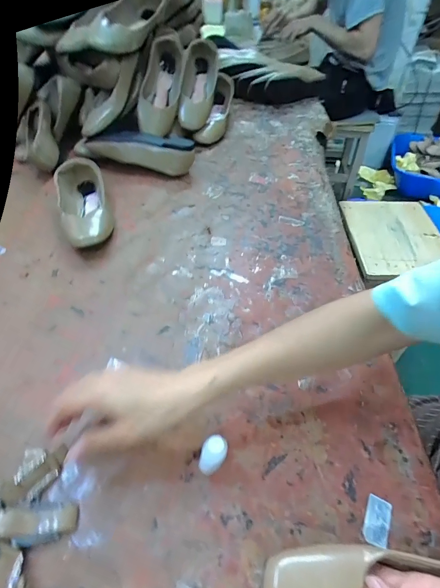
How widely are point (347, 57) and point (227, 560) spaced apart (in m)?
1.558

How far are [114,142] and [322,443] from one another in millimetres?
708

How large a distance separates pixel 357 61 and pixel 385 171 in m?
0.839

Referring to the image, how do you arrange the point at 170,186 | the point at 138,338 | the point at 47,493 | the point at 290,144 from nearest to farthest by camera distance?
1. the point at 47,493
2. the point at 138,338
3. the point at 170,186
4. the point at 290,144

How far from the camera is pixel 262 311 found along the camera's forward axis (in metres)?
0.472

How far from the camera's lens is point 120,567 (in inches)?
11.13

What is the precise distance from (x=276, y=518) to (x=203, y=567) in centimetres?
7.5

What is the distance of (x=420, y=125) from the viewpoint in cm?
197.2

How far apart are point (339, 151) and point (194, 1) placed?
1.016 metres

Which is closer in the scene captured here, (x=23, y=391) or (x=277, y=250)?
(x=23, y=391)

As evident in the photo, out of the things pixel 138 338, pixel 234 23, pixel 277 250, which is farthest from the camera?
pixel 234 23

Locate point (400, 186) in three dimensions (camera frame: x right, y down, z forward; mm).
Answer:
(992, -586, 1787)

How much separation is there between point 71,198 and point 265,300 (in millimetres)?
431

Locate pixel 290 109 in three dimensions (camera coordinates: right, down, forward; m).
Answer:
(0.204, -0.529, 0.938)

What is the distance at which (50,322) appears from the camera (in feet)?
1.512

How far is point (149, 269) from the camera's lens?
53.4 centimetres

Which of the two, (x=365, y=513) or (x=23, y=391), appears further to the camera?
(x=23, y=391)

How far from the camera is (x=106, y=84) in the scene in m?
0.742

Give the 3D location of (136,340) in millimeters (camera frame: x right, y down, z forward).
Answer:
(-113, 62, 438)

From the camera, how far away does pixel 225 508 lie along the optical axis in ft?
1.018

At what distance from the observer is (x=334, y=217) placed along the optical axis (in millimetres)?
619

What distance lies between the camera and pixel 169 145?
0.700m

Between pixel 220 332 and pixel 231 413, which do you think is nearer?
pixel 231 413
